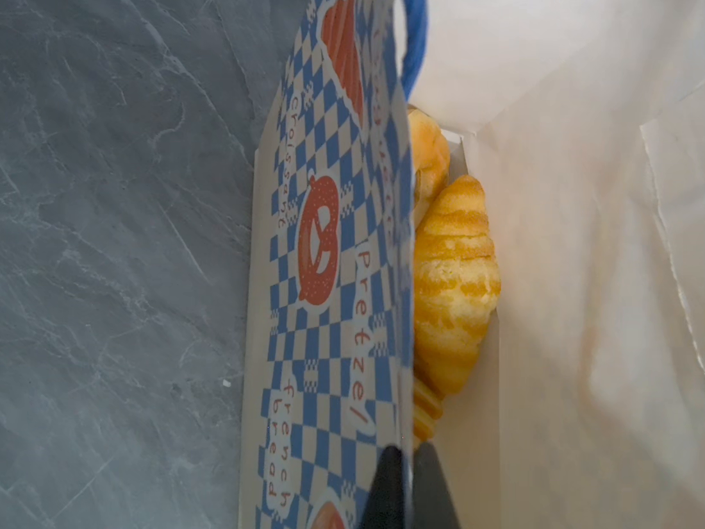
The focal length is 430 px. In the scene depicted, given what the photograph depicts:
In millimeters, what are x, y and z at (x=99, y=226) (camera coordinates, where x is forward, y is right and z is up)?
(314, -165, 26)

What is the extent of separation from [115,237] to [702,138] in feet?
1.106

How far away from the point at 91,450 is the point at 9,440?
4.0 cm

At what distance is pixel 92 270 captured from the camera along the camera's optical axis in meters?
0.308

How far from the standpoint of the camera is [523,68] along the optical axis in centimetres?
23.6

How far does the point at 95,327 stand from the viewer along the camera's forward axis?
0.993 feet

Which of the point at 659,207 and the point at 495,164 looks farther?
the point at 495,164

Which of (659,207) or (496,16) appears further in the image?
(496,16)

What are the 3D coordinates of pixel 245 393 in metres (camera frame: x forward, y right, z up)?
(0.301, -0.066, -0.076)

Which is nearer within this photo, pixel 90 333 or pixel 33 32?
pixel 90 333

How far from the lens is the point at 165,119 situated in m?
0.339

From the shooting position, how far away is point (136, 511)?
11.43 inches

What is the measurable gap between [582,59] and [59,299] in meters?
0.336

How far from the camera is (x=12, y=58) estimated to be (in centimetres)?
31.9

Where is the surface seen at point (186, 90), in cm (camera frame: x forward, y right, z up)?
(34.8, -12.6, 12.9)

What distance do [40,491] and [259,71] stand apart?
11.78 inches

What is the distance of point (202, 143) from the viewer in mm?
343

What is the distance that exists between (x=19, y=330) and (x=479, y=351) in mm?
281

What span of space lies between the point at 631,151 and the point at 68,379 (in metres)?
0.334

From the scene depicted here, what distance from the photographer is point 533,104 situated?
9.69 inches

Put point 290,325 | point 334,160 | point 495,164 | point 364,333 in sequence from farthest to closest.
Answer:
point 495,164 → point 290,325 → point 334,160 → point 364,333

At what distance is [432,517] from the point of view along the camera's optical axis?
7.3cm

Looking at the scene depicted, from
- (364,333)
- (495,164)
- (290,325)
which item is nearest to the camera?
(364,333)
